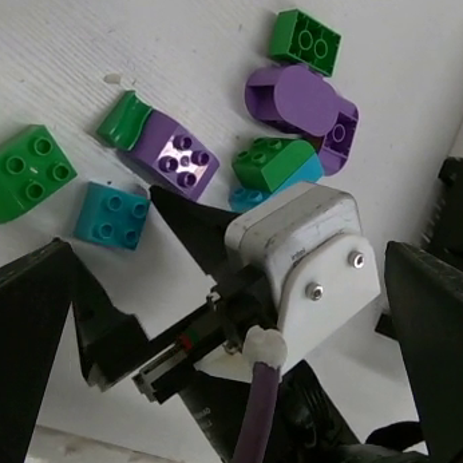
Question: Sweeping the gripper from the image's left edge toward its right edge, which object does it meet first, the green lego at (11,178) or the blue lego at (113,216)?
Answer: the green lego

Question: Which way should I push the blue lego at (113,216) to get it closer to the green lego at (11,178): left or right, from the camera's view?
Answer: left

